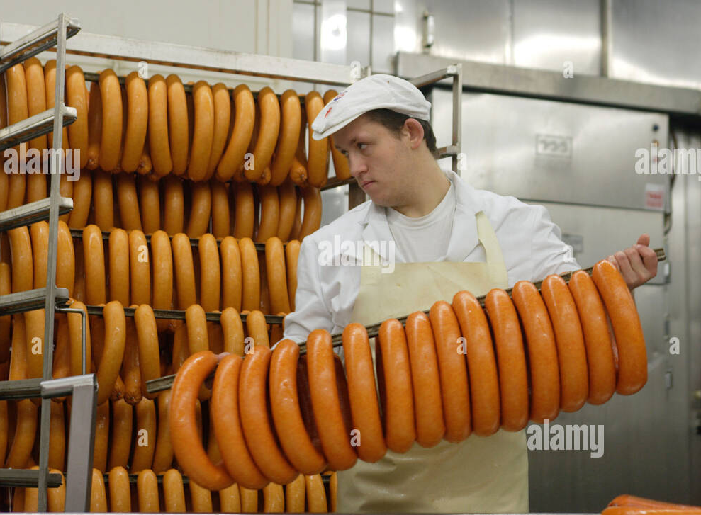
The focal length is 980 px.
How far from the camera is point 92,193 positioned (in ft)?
10.3

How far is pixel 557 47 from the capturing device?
4.62 m

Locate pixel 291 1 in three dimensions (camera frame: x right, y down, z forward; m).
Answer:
(-0.25, -1.08, 4.16)

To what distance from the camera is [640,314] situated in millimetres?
4587

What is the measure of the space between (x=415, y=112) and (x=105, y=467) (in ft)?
4.79

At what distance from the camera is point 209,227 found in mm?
3350

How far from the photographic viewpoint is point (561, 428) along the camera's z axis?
14.0 ft

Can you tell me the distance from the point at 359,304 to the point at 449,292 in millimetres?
226

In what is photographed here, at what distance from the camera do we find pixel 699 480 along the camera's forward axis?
14.9 ft

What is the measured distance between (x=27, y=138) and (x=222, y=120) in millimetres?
618

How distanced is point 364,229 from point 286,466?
100 centimetres

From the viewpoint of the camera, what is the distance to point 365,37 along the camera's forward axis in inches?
169

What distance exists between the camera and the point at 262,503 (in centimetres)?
307

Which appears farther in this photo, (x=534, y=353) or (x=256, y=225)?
(x=256, y=225)

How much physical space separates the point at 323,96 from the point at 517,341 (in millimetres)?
1943

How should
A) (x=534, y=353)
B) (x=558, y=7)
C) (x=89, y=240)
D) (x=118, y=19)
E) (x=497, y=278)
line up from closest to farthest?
(x=534, y=353)
(x=497, y=278)
(x=89, y=240)
(x=118, y=19)
(x=558, y=7)

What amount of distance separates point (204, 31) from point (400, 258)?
2.00 m

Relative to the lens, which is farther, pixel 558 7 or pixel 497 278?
pixel 558 7

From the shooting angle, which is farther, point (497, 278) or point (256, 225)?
point (256, 225)

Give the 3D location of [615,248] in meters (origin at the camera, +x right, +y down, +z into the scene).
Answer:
(1.22, -0.04, 4.49)

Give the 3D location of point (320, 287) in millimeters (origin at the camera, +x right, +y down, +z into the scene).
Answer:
(-75, 77, 2450)

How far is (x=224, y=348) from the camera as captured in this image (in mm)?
3075

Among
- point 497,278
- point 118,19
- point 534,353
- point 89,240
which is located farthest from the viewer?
point 118,19
